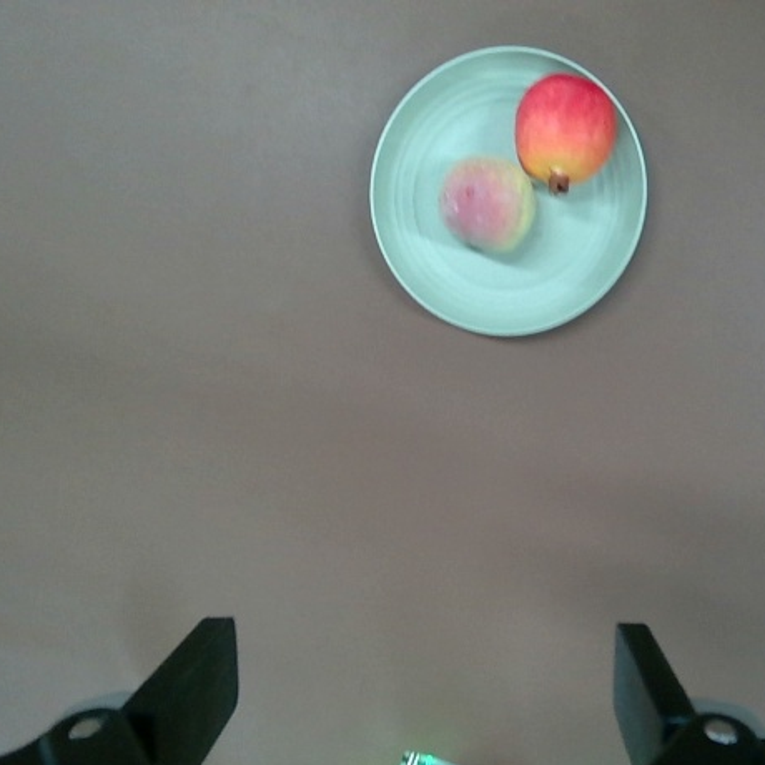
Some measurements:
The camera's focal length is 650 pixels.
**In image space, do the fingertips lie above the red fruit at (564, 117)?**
no

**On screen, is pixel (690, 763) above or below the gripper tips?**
below

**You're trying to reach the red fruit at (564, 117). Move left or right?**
right

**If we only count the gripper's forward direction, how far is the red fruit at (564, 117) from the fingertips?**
324 millimeters

